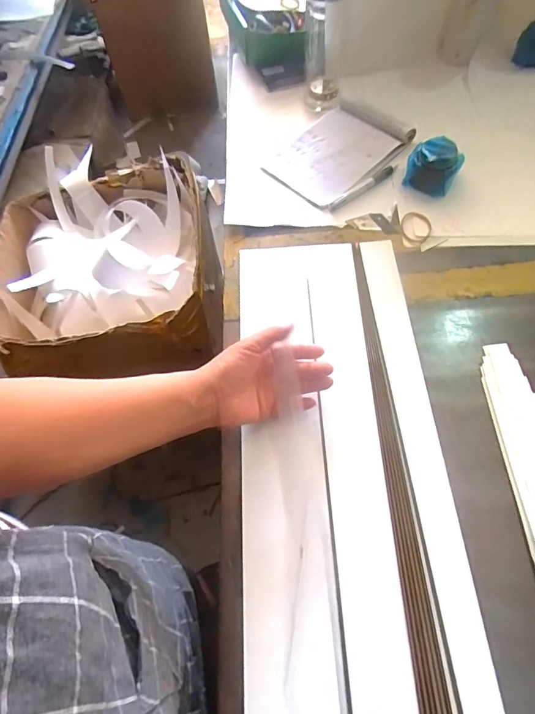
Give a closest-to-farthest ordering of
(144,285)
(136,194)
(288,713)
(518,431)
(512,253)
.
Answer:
(288,713) < (518,431) < (512,253) < (144,285) < (136,194)

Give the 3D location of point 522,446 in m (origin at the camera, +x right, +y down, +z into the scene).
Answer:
(0.258, 0.091, 0.443)

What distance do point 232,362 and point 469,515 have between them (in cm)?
27.5

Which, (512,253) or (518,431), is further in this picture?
(512,253)

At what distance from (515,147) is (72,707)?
81.7 cm

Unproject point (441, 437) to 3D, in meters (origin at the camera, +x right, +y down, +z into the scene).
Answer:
(0.183, 0.085, 0.462)

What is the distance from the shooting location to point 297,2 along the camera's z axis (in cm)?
86.4

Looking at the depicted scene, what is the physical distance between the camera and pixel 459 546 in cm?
41.7

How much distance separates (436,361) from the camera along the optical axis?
0.507 meters

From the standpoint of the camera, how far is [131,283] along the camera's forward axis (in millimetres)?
1005

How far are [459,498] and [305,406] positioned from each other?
0.177 metres

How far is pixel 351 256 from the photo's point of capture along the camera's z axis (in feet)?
1.942

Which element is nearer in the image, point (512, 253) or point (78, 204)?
point (512, 253)

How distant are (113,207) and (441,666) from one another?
1128 millimetres

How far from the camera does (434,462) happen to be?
447mm

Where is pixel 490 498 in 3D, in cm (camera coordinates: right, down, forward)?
(21.7, 13.8, 42.7)

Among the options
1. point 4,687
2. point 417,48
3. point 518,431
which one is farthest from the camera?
point 417,48

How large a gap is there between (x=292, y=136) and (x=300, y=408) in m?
0.469

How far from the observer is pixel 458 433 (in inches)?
18.22

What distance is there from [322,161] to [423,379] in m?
0.388

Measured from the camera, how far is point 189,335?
88.5 cm

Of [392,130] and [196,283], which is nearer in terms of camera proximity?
[392,130]

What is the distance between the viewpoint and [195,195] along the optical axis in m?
1.032
